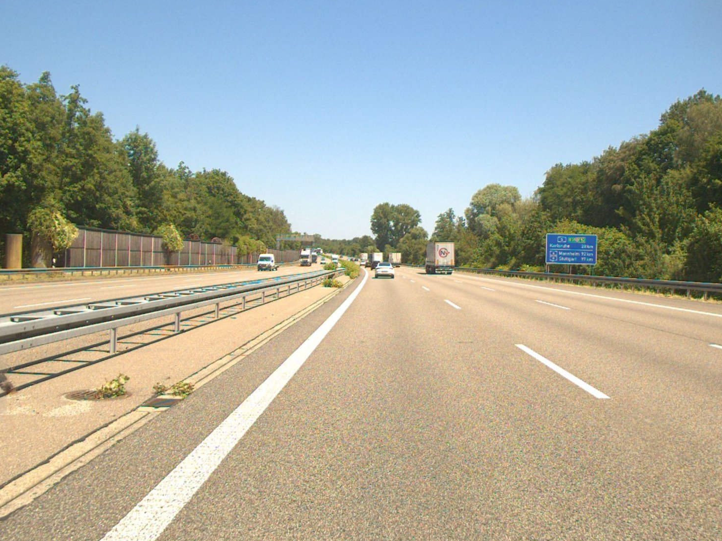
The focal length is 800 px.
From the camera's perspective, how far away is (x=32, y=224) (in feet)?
190

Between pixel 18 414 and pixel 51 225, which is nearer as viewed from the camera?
pixel 18 414

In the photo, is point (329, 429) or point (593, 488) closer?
point (593, 488)

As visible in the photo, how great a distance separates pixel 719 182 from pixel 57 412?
74373 mm

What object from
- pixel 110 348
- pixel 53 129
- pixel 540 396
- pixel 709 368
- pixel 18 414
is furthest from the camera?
pixel 53 129

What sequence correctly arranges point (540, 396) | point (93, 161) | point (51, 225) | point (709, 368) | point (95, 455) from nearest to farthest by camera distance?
point (95, 455) → point (540, 396) → point (709, 368) → point (51, 225) → point (93, 161)

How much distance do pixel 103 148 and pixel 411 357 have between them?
65.5 metres

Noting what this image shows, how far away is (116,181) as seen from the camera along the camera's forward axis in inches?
3060

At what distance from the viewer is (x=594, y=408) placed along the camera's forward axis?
27.5 feet

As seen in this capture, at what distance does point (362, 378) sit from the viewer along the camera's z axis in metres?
10.5

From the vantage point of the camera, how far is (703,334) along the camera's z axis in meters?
16.8

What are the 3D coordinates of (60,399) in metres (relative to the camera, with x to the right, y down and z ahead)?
(-3.29, 1.35, 8.98)

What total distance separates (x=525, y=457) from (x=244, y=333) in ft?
37.7

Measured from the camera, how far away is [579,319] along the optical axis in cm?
2127

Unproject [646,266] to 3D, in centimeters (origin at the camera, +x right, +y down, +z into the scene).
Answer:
(1927, -26, 5272)

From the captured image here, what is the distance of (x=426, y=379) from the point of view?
10.5 meters

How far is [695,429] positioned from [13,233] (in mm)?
57857

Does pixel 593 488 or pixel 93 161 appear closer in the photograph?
pixel 593 488

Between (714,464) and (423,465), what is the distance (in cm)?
223

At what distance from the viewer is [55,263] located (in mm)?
55094

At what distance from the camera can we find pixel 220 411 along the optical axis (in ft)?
27.1

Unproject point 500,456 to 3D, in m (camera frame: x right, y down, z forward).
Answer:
(1.11, 1.42, 6.33)

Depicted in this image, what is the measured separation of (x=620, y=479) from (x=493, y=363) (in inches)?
253
